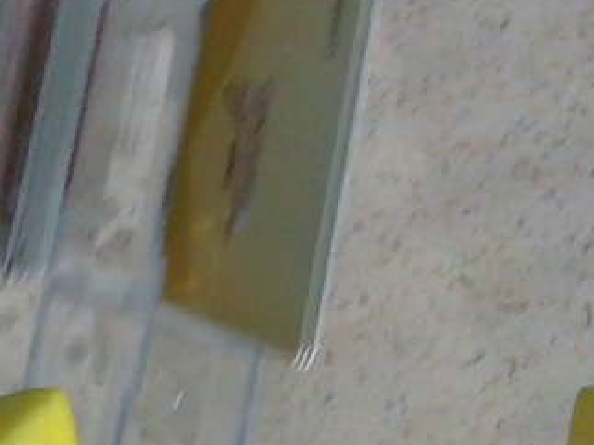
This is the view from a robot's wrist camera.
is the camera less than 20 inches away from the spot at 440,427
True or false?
true
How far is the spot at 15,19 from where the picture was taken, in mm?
approx. 227 millimetres
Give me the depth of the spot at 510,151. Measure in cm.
approx. 25 centimetres
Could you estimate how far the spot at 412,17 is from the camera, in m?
approx. 0.24 metres
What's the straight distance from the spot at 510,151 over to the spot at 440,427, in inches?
approx. 4 inches
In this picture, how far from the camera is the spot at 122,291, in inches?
approx. 9 inches
